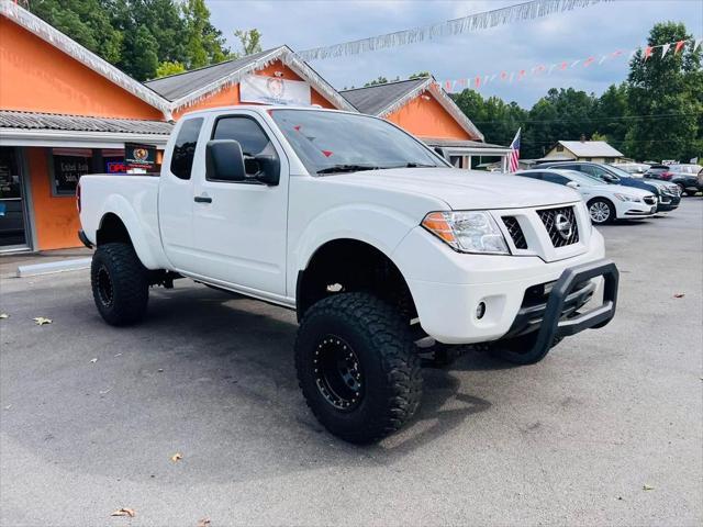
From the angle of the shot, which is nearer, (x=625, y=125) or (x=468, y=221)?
(x=468, y=221)

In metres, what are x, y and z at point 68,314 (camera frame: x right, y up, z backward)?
(-3.19, -0.58, -6.09)

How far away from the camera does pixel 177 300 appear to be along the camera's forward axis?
673cm

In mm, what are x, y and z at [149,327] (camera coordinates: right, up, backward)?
(-2051, -654, -5496)

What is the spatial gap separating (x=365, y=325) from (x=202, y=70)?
17.6m

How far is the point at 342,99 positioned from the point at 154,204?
1287cm

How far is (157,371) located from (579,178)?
1362 centimetres

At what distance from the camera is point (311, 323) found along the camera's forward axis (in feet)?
10.5

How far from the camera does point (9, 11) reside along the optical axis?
1030cm

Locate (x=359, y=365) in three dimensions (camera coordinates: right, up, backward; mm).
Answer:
(45, -556, -2955)

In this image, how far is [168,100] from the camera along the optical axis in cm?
1320

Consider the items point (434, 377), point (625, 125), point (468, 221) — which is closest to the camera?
point (468, 221)

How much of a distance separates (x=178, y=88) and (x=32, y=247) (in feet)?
21.0

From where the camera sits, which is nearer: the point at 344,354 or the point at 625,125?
the point at 344,354

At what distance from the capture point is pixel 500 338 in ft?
9.57

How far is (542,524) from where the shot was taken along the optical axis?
2.44 meters

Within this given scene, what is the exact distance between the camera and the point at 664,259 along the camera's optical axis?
9383mm

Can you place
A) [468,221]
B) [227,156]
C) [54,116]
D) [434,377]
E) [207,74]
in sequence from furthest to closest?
[207,74] > [54,116] > [434,377] > [227,156] > [468,221]

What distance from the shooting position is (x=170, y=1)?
59.5 metres

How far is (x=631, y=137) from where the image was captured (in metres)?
56.4

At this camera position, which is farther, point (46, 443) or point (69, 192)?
point (69, 192)

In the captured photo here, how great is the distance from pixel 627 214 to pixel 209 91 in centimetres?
1142

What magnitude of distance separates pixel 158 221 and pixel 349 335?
257 centimetres
